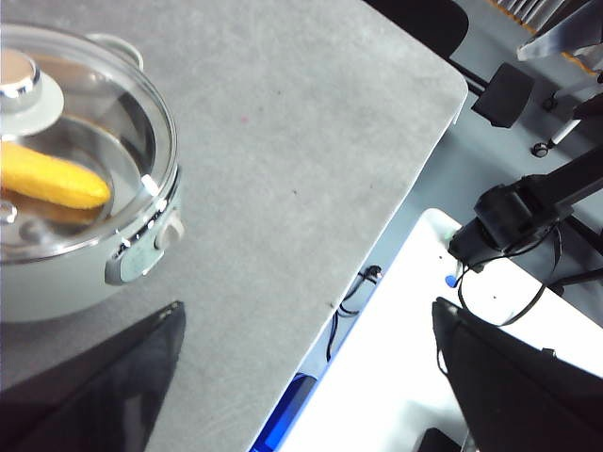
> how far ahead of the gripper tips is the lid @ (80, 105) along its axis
0.333 m from the fingertips.
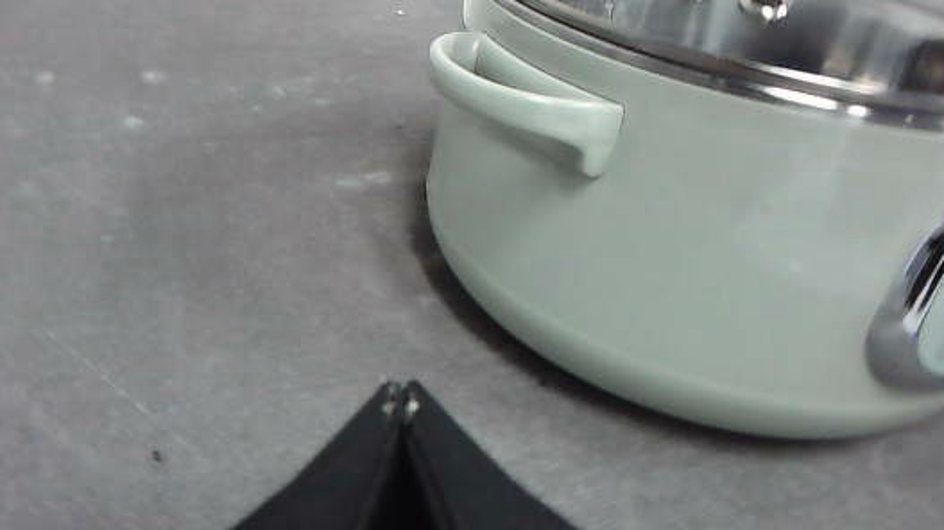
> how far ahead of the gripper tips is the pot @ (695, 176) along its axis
0.123 m from the fingertips.
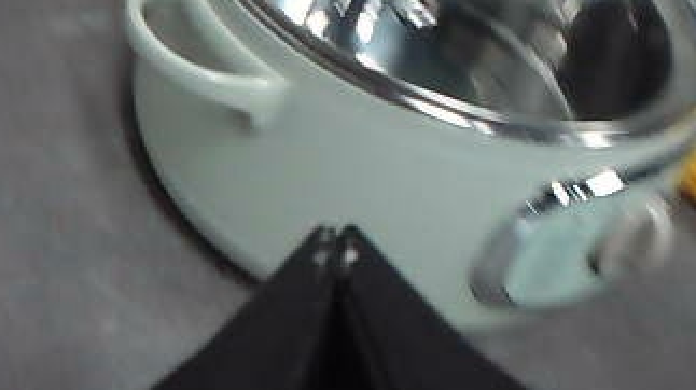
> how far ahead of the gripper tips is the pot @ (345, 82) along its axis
0.193 m from the fingertips.
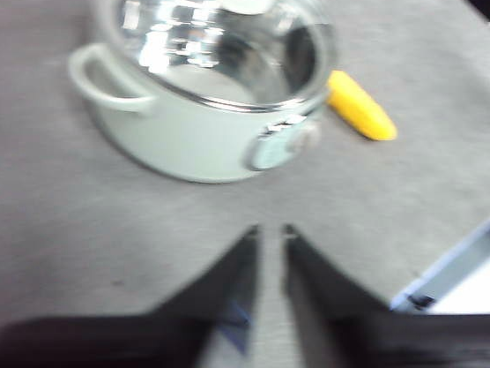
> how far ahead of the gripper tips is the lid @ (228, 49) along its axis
0.408 m from the fingertips.
